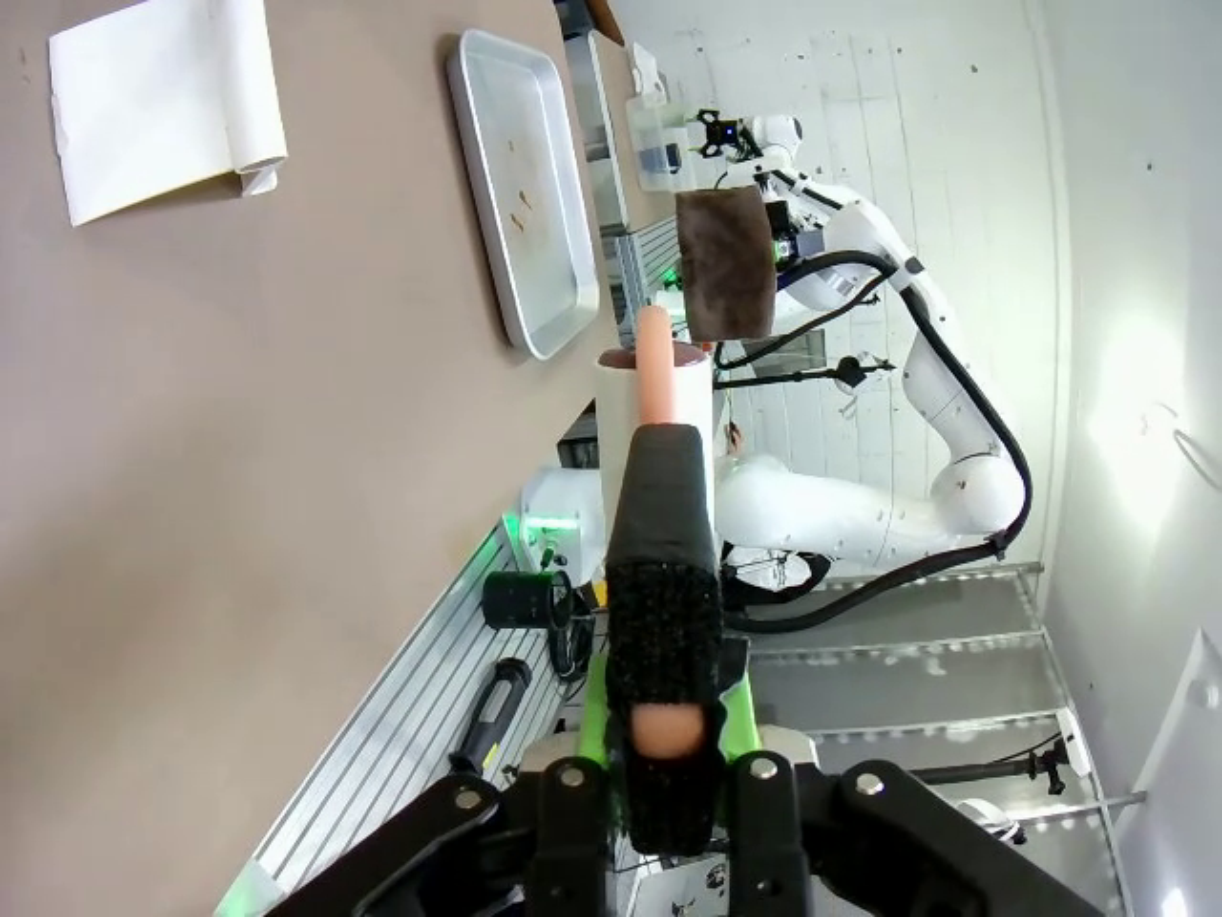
Toward the brown cloth @ (724, 258): must the white folded stand @ (163, 98) shift left or right in the frame?
right

Is the brown cloth @ (724, 258) over 4.5 centimeters wide? Return a boolean.
true

Camera-relative depth: does the white folded stand @ (163, 98) move closer or farther to get to the silver tray @ (545, 268)?
farther

to bring the white folded stand @ (163, 98) to the brown cloth @ (724, 258), closer to camera or farther from camera?
farther

Getting the silver tray @ (545, 268) to the white folded stand @ (163, 98) means moving it which way on screen, right or left?
left

